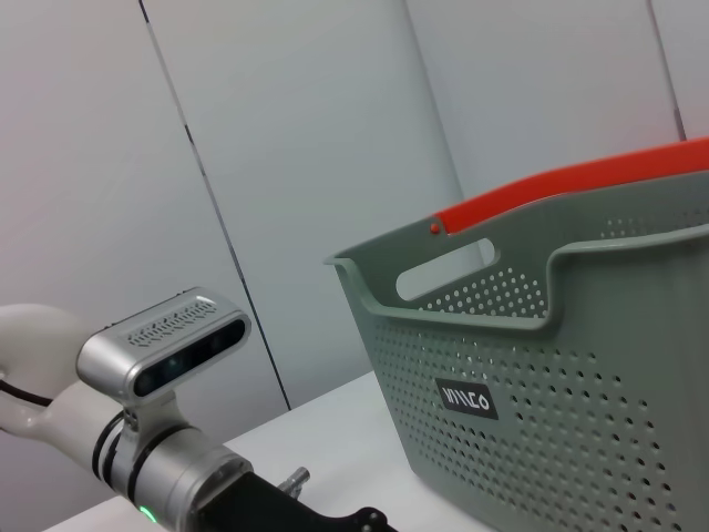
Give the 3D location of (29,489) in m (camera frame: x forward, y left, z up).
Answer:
(0.827, 0.406, -0.271)

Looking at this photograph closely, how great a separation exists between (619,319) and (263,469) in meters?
0.46

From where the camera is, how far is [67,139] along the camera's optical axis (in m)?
0.81

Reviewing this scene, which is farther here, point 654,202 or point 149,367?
point 654,202

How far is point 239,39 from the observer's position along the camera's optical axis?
851 mm

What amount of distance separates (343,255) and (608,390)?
277mm

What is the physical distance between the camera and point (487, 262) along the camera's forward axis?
98.4 centimetres

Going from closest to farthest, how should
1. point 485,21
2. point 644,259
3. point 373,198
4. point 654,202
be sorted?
1. point 644,259
2. point 654,202
3. point 485,21
4. point 373,198

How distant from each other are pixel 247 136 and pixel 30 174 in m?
0.26

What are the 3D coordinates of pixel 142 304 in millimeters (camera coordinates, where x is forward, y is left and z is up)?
(849, 276, -46)

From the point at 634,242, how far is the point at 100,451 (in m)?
0.33

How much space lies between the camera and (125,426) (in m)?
0.40

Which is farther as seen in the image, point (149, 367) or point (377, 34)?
point (377, 34)

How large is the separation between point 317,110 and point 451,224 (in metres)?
0.36

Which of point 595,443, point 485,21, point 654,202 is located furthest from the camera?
point 485,21

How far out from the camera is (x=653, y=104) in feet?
1.91

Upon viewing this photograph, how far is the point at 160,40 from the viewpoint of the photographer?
2.707 feet

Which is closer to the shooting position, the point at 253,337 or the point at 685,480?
the point at 685,480

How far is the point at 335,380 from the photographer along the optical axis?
930 mm

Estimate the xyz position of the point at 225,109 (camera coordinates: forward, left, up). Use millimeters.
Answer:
(854, 172, 201)

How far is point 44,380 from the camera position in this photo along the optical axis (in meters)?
0.43

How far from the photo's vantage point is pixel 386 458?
584 millimetres

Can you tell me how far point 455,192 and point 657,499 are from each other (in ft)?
2.27
